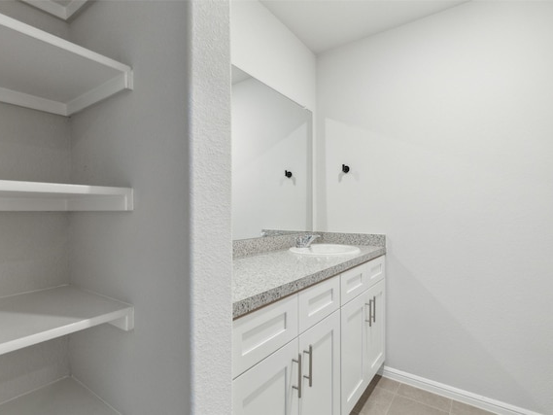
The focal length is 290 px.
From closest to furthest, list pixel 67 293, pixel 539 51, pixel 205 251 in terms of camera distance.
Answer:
1. pixel 205 251
2. pixel 67 293
3. pixel 539 51

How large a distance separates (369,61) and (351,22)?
30 cm

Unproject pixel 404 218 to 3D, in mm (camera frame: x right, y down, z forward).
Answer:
(889, 74, 2012)

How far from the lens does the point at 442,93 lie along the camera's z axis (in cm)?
189

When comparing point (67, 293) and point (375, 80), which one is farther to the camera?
point (375, 80)

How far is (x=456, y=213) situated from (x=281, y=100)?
1.39 meters

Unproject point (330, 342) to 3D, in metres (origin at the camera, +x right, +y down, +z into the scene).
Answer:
(0.26, 0.63, 1.37)

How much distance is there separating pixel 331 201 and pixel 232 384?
1.69 meters

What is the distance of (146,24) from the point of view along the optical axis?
71cm

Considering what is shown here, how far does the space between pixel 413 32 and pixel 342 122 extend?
74 centimetres

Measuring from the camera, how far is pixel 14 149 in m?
0.81

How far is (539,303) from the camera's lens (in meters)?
1.60

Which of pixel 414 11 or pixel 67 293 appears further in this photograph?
pixel 414 11

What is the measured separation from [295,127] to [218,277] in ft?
5.90

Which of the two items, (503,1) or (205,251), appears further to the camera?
(503,1)

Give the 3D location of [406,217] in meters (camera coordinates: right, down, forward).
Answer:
(0.90, 0.07, 2.01)

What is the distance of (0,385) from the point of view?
77 centimetres

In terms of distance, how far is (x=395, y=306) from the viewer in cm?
205

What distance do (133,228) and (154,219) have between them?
0.09 metres

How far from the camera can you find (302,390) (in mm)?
1152

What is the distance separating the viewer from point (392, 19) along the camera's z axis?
6.52ft

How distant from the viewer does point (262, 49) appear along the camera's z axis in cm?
188

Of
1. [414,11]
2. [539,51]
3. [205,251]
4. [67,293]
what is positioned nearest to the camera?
[205,251]
